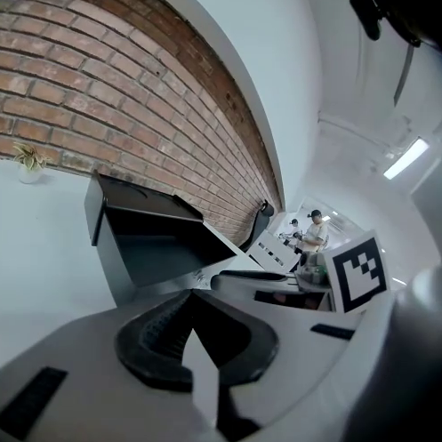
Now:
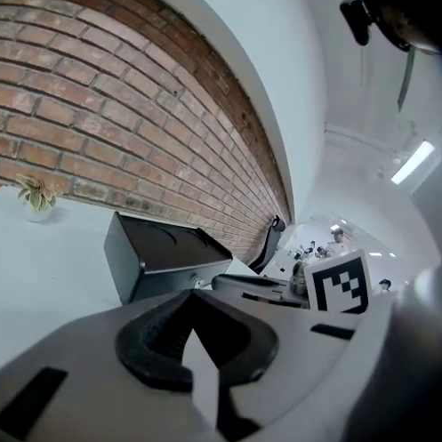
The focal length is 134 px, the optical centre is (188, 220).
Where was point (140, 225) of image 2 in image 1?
[115, 183]
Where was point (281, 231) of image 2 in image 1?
[269, 216]
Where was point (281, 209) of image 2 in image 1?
[271, 194]
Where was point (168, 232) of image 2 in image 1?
[141, 191]
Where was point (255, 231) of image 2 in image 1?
[243, 214]
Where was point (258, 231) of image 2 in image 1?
[246, 214]
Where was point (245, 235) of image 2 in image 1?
[233, 216]
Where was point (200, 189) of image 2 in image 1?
[183, 165]
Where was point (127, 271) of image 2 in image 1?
[95, 209]
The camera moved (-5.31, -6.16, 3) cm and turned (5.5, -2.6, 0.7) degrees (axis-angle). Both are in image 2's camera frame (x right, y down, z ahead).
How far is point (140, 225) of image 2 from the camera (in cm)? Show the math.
Match in image 1: (115, 183)
Lens distortion: too large to triangulate
Depth ≈ 24.2 cm
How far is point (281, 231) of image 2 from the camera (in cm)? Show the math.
Match in image 1: (269, 216)
Lens distortion: too large to triangulate
Depth ≈ 158.7 cm
